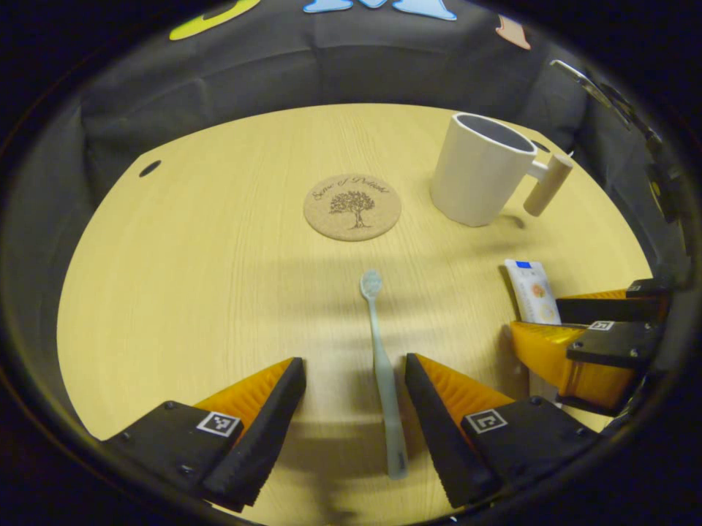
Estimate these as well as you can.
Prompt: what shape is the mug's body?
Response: It's roughly cylindrical with an open top.

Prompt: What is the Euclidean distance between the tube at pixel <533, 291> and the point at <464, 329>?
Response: around 7.9 centimeters

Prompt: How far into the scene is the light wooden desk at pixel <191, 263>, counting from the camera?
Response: around 20.1 centimeters

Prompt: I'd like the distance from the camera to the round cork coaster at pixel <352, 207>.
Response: around 22.6 centimeters

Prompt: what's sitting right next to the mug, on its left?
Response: the coaster with a tree on it

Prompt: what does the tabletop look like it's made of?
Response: It looks like light wood or a wood-effect laminate.

